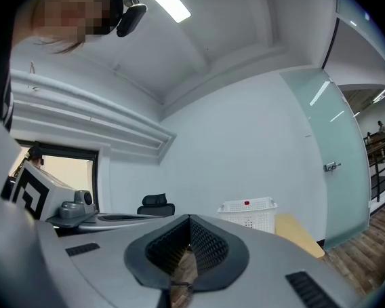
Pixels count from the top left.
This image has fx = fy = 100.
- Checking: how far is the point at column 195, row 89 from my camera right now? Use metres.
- 1.971 m
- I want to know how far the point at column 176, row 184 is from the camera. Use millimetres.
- 1646 mm
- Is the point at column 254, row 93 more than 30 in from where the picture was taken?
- Yes
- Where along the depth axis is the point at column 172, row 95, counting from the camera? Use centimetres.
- 221.5 cm
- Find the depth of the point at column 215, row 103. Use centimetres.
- 153.0 cm
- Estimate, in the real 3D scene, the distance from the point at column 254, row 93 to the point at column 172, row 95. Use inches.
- 67.9 in
